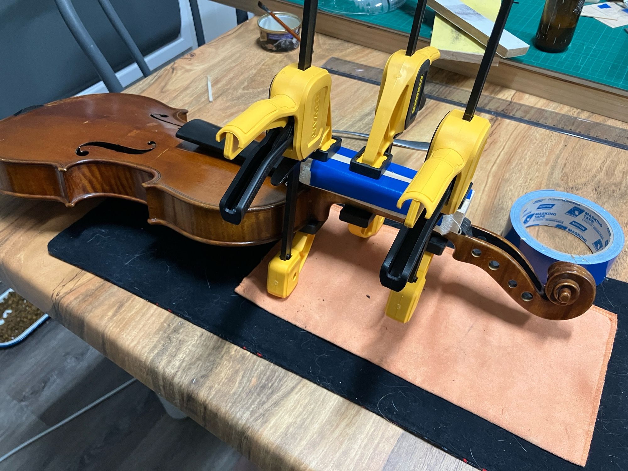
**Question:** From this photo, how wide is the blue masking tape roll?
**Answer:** Around 10.6 cm.

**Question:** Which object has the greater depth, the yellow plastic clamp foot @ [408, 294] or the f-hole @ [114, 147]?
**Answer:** The f-hole.

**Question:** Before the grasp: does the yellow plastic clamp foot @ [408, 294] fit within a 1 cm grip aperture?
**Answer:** Nope.

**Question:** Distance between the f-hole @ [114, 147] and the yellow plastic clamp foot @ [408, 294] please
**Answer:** Around 31.1 cm.

